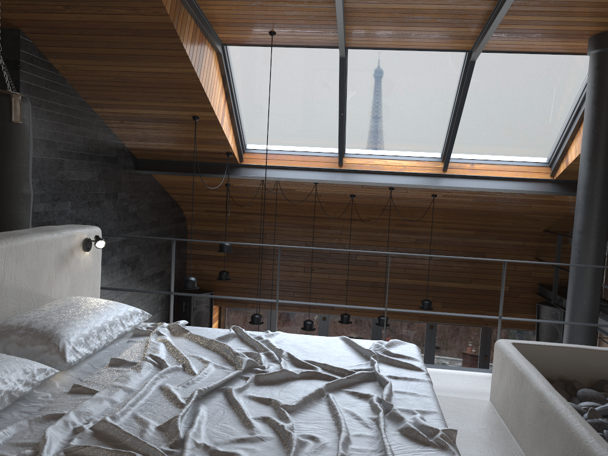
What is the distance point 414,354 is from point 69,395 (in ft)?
5.11

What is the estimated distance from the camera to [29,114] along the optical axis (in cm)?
365

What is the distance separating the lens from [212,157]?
6.72 m

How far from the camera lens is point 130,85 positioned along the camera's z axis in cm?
522

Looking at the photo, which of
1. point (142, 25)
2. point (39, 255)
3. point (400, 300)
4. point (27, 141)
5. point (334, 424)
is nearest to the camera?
point (334, 424)

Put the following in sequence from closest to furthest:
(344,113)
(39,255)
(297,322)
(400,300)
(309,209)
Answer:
1. (39,255)
2. (344,113)
3. (309,209)
4. (400,300)
5. (297,322)

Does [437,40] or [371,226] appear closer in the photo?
[437,40]

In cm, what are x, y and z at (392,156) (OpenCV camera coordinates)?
(113, -90, 673)

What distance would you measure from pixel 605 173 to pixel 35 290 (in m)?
4.70

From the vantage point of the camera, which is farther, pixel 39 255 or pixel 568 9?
pixel 568 9

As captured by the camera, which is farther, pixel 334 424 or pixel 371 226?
pixel 371 226

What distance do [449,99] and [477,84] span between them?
351 millimetres

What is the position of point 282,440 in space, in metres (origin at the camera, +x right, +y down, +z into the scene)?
(-0.07, 0.67, 1.65)

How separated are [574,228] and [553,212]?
9.00 feet

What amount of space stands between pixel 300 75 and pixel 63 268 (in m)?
3.80

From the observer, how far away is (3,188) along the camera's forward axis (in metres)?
3.50

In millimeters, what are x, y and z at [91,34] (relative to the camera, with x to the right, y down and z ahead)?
(-1799, -1634, 4463)

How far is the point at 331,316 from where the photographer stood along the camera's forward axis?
958 centimetres

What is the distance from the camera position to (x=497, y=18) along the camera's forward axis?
431 cm

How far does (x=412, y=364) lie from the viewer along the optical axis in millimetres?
2387

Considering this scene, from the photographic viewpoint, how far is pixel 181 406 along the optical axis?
185 centimetres

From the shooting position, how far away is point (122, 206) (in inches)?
260

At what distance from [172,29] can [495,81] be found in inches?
136
